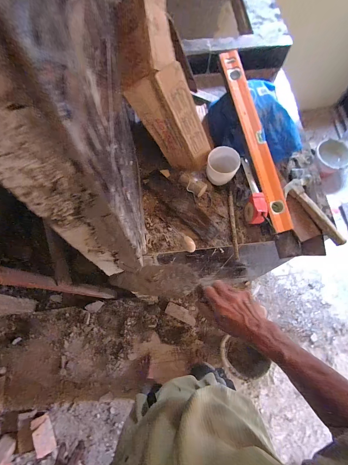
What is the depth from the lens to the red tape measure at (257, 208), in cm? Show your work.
Edges: (256, 192), (256, 225)
Actual size across the view ≈ 9.6 cm
Apparent size = 225 − 192 = 33 px
Focal length ≈ 220 px
Distance from the camera = focal length × actual size ÷ apparent size = 220 × 9.6 ÷ 33 = 64.0 cm
